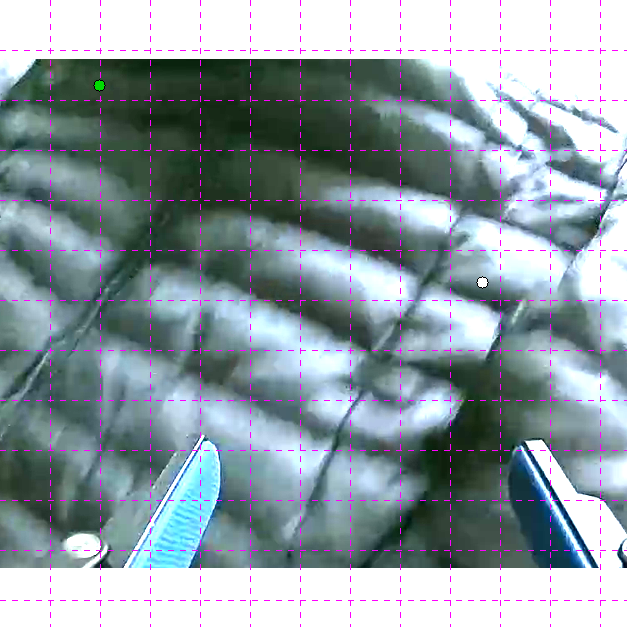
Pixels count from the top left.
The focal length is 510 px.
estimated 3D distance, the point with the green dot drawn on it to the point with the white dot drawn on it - 0.261 metres
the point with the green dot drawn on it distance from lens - 0.284 metres
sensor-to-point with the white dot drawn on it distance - 0.207 metres
